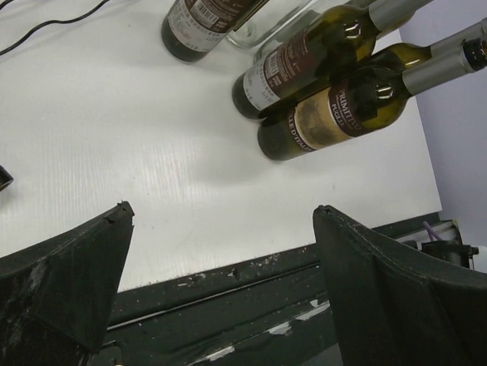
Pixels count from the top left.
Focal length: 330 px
<question>Forward distance along the gripper's axis, fingertips to the wine bottle at (329, 49)? Measure in centimetres. Just the number.</question>
<answer>24.3</answer>
<question>Verify: TCP axis passes within 5 cm of the label at (272, 79). Yes or no?</question>
<answer>No.</answer>
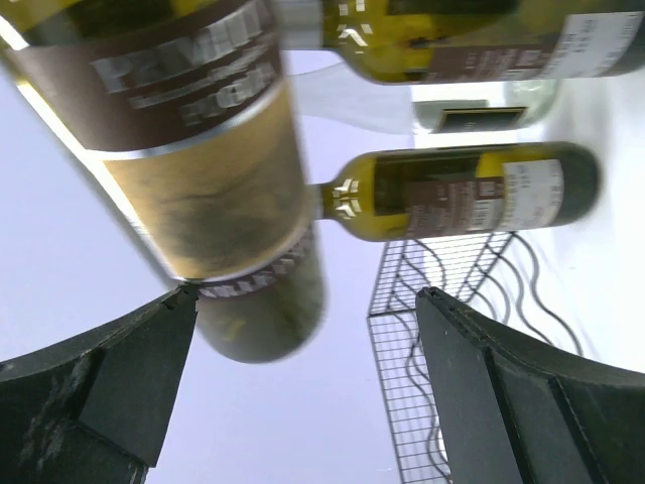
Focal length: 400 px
<question>Forward distance along the gripper's axis, fingertips to the label at (534, 182)? Measure in centimetres. Just the number.</question>
<answer>15.4</answer>
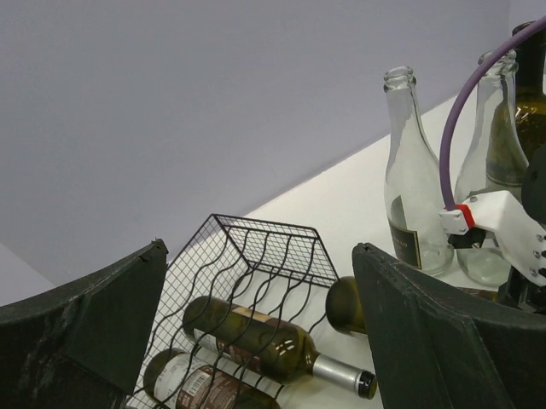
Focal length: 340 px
<question>Forward distance along the gripper's axis, fingertips to the dark wine bottle at (165, 370)? Measure in centimetres. Just the number.</question>
<answer>3.5</answer>
